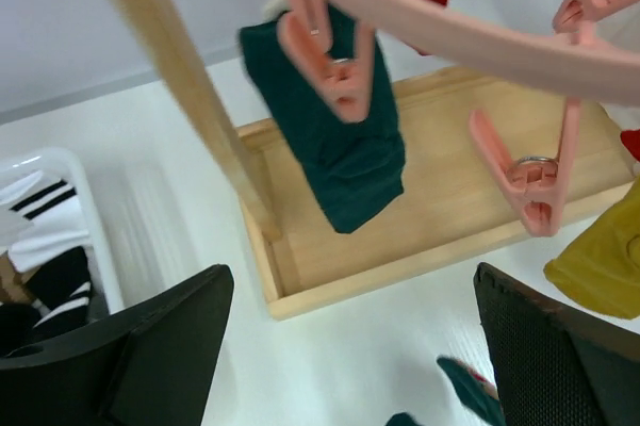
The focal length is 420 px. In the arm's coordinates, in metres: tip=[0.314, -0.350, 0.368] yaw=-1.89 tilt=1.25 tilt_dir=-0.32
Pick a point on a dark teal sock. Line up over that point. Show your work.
Dark teal sock: pixel (351, 161)
Where the gripper would land: (349, 352)
Error right in the picture ≈ 0.002 m
Error up in the picture ≈ 0.120 m
Picture right, in the arm's axes = (cos(yaw), sin(yaw)) = (cos(-1.89), sin(-1.89)) = (-0.314, -0.949)
Picture up, in the arm's axes = (-sin(yaw), cos(yaw)) = (0.949, -0.314)
Move = error right * picture right + error up * picture up = 0.002 * (-0.314, -0.949) + 0.120 * (0.949, -0.314) = (0.113, -0.040) m
New position = tip + move = (0.314, -0.350) + (0.113, -0.040) = (0.427, -0.390) m
Length of the move = sqrt(0.113^2 + (-0.040)^2) = 0.120 m
Already lined up (within 0.02 m)? 0.120 >= 0.02, so no
